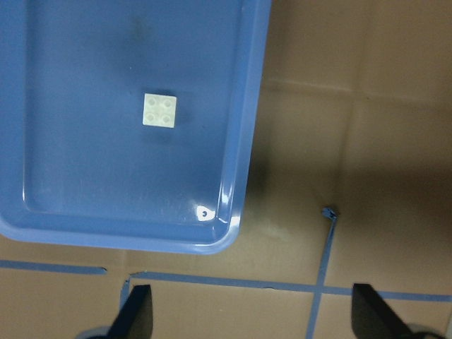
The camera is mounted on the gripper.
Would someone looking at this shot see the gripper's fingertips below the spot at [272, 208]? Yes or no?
yes
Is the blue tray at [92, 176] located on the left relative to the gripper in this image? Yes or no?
yes
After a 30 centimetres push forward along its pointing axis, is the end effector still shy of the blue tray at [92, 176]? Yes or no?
no
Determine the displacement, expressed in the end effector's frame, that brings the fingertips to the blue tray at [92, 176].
left by 17.0 centimetres, up by 2.6 centimetres and forward by 21.9 centimetres
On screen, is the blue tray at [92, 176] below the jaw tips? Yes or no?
no
